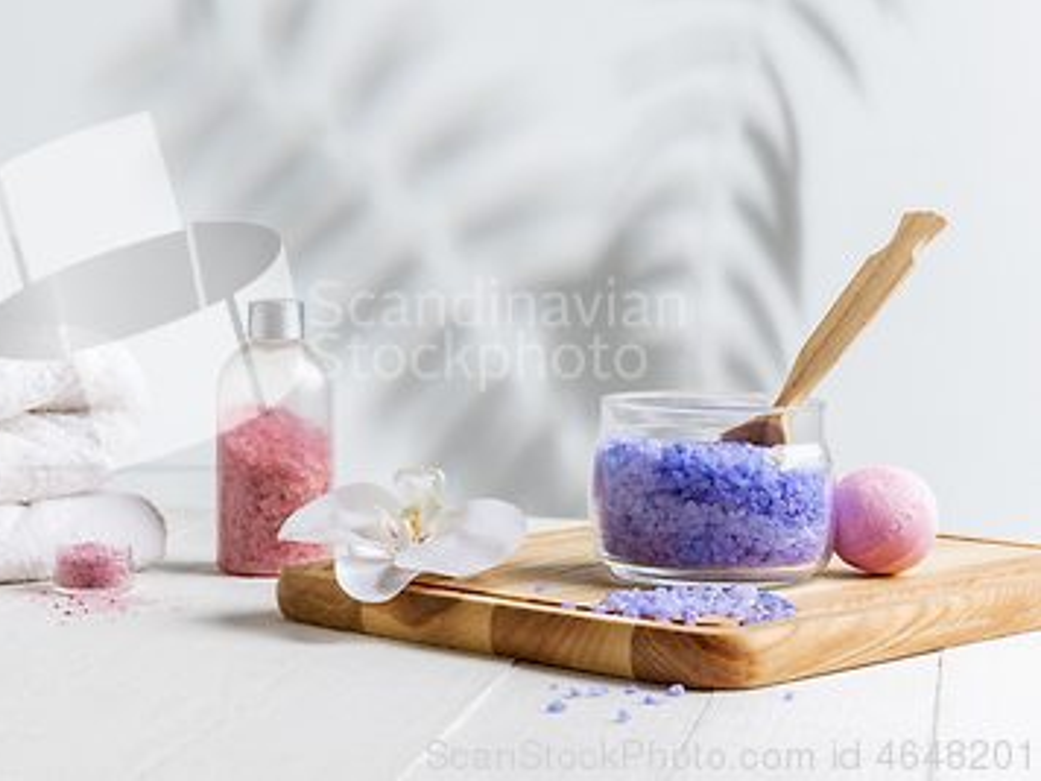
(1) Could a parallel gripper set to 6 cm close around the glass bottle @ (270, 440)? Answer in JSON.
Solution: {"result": true}
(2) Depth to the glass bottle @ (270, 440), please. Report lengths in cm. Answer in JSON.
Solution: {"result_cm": 92.8}
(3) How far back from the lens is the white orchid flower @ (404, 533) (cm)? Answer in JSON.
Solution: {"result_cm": 84.2}
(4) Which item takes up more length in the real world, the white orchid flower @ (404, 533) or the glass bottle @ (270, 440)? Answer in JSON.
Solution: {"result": "glass bottle"}
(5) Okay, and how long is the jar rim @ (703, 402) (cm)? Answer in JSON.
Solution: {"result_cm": 9.2}
